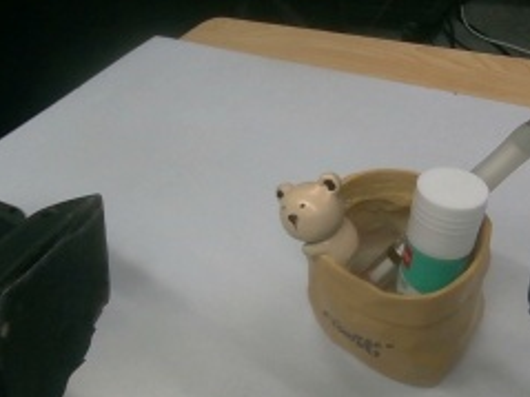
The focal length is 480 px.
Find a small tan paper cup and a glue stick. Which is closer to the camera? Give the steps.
Small tan paper cup: pixel (406, 331), depth ≈ 19.4 cm
Glue stick: pixel (451, 194), depth ≈ 17.2 cm
Depths: 17.2 < 19.4
Closer: glue stick
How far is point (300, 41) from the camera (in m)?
0.558
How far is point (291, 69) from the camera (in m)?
0.475
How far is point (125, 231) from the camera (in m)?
0.359
